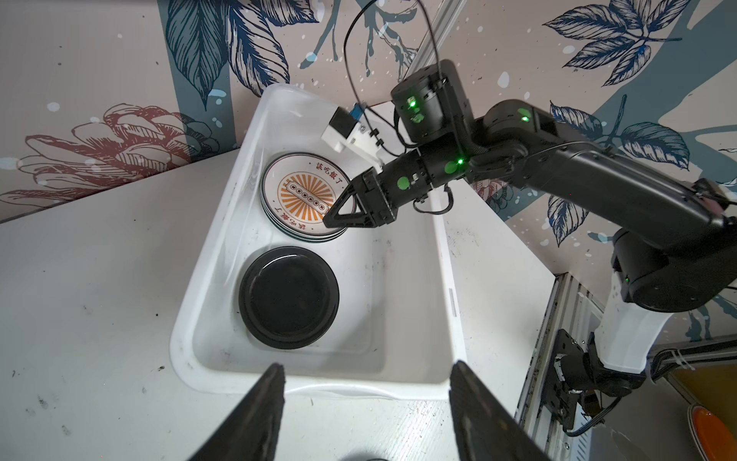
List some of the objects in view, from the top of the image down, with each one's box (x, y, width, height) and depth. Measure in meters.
- white plastic bin: [170, 85, 295, 315]; 0.440 m
- white orange patterned plate: [261, 153, 88, 89]; 0.495 m
- black plate: [239, 246, 100, 103]; 0.409 m

